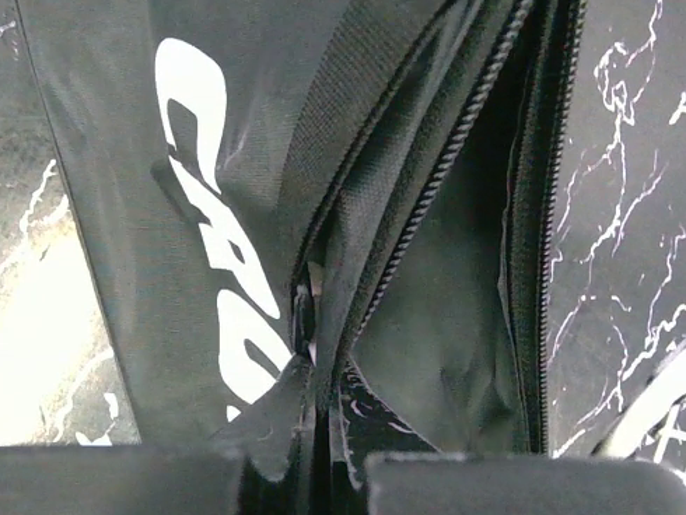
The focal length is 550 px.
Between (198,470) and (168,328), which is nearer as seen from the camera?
(198,470)

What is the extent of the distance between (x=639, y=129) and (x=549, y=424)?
157 mm

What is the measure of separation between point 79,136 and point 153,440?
140 mm

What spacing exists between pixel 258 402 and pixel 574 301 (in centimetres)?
22.6

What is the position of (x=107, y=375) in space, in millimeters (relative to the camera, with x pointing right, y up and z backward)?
(-107, -54, -242)

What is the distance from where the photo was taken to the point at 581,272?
0.918 feet

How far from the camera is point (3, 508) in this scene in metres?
0.031

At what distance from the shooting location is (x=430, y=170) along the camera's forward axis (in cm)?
8.9

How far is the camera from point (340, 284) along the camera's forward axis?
105 mm

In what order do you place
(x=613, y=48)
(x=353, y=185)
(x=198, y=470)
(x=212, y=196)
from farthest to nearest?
(x=613, y=48) > (x=212, y=196) > (x=353, y=185) > (x=198, y=470)

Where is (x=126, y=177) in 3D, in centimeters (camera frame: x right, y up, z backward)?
(-9.4, 3.5, -23.7)

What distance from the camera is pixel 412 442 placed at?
0.082m

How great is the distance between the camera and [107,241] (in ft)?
0.780

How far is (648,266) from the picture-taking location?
287mm

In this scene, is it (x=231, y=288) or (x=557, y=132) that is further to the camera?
(x=231, y=288)

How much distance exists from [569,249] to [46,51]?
0.842 ft

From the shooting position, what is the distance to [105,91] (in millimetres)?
232

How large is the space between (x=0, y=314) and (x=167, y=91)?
0.121 meters

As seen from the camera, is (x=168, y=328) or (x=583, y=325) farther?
(x=583, y=325)

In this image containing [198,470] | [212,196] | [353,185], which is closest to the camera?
[198,470]

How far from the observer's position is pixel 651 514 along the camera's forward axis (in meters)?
0.031

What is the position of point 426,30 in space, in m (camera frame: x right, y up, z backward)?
(0.012, 0.034, -0.083)

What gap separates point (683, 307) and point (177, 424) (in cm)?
26.8
